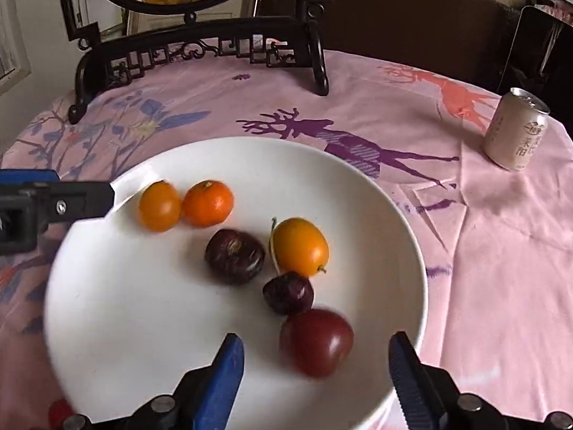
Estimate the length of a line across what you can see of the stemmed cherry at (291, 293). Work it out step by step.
Real size ≈ 2.9 cm
Edge pixels: (267, 303), (311, 285)
Apparent size = √((311 - 267)² + (303 - 285)²) = 48 px
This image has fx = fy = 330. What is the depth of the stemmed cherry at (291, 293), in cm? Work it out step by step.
Depth = focal length × real size / apparent size = 330 × 2.9 / 48 = 19.9 cm
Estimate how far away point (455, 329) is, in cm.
21.1
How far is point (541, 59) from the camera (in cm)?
67.4
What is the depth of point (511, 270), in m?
0.242
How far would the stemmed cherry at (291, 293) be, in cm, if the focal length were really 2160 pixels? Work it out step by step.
Depth = focal length × real size / apparent size = 2160 × 2.9 / 48 = 130.5 cm
